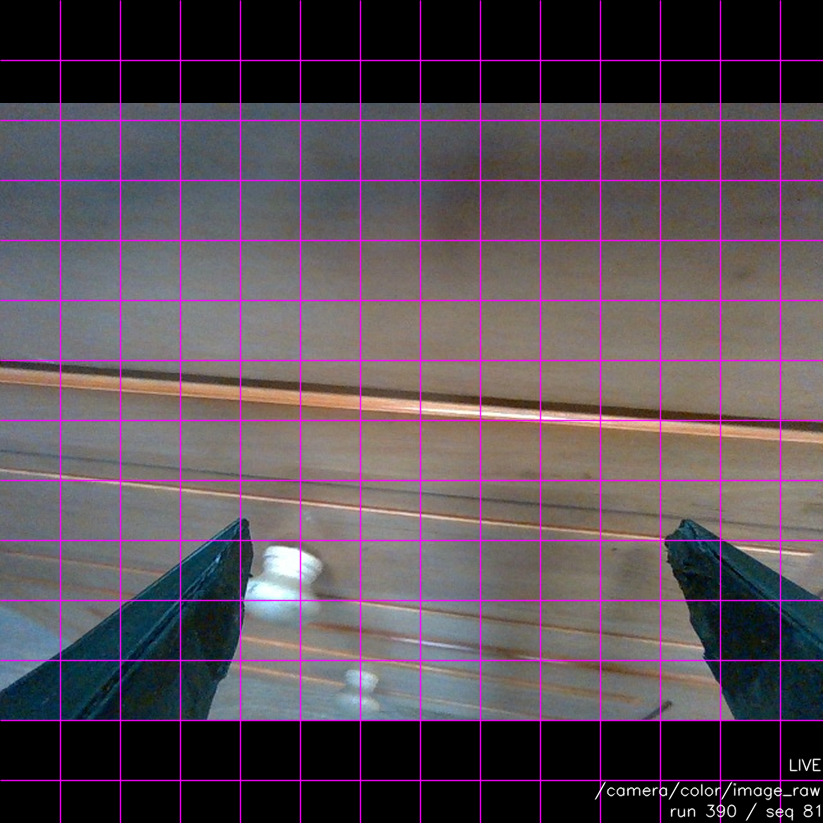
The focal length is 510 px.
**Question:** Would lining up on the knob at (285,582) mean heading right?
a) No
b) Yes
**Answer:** a) No

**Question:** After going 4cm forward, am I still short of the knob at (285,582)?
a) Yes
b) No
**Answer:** b) No

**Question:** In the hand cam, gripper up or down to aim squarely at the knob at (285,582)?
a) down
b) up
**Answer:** a) down

